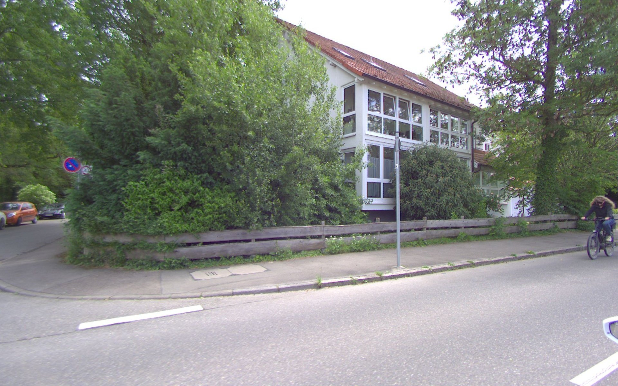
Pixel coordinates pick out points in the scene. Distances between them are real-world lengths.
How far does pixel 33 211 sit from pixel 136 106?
20.3 m

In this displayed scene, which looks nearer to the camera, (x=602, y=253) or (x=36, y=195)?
(x=602, y=253)

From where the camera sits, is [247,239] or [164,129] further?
[247,239]

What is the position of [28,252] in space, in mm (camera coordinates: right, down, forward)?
(-7897, 1549, 8849)

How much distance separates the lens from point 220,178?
809cm

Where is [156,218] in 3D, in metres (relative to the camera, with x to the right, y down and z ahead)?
(-3.45, 0.49, 7.07)

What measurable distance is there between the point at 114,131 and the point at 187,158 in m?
1.98

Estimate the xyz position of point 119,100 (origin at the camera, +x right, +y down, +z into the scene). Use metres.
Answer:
(-4.49, -2.14, 7.43)

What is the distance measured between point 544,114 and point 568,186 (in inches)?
159

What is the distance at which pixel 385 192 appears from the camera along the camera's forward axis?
49.0 ft

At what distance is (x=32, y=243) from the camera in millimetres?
11421

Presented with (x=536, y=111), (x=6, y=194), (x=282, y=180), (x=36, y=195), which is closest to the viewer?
(x=282, y=180)

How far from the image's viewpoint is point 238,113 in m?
7.25

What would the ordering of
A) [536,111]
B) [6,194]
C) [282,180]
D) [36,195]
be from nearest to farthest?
[282,180]
[536,111]
[36,195]
[6,194]

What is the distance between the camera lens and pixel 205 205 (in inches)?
294

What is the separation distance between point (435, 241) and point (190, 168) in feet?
26.2

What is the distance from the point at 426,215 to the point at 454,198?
1.29m

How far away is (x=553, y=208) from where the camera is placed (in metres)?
16.2

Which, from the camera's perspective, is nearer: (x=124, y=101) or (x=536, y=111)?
(x=124, y=101)

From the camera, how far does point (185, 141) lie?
24.1 feet

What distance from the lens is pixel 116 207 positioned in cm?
738

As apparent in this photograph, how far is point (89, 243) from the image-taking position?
7.60 metres

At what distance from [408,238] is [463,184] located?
3.75 m
